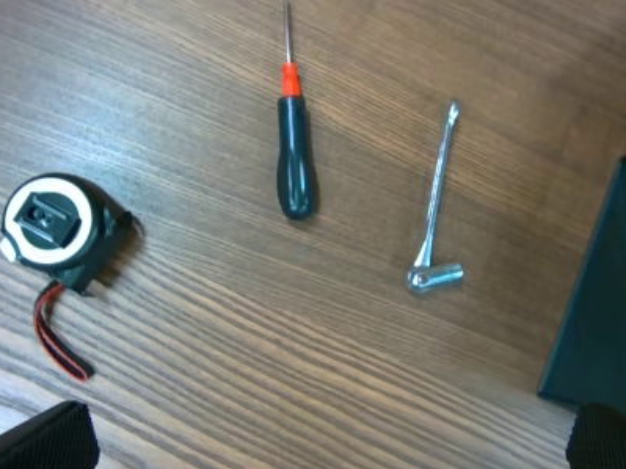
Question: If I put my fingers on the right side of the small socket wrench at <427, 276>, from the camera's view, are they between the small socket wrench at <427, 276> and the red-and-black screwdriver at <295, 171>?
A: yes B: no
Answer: B

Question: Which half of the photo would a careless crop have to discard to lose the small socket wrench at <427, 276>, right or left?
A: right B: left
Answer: A

